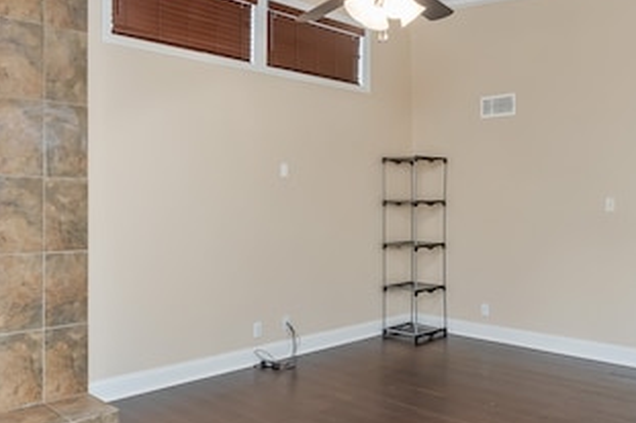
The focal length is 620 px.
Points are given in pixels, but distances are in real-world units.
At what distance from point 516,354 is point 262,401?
238 cm

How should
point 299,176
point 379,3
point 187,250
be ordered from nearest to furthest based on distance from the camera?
point 379,3, point 187,250, point 299,176

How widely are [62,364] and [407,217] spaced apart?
11.8 ft

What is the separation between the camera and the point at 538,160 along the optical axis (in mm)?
5455

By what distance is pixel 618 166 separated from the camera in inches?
198

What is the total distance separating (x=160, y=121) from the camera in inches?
168

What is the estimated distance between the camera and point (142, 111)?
417cm

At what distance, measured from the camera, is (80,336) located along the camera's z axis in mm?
3852

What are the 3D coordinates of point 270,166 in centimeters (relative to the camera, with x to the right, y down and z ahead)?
(-38, -36, 500)

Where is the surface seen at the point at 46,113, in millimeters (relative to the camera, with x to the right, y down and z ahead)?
(-1623, -585, 3708)

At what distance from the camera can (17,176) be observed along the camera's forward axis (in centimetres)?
359

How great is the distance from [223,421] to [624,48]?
4.18m

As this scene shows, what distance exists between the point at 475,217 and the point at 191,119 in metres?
2.87

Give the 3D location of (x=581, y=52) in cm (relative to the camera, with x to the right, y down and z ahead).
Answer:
(221, -134, 521)

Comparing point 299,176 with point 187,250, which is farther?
point 299,176

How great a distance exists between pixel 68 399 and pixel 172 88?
2.14m

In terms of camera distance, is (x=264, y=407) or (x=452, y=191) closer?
(x=264, y=407)

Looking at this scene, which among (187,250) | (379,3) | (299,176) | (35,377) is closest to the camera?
(379,3)

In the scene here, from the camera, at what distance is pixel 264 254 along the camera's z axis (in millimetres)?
4966

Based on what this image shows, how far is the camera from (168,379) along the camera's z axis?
4334mm

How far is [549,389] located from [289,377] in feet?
6.08

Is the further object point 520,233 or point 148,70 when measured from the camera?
point 520,233

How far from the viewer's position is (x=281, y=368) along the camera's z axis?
4.79m
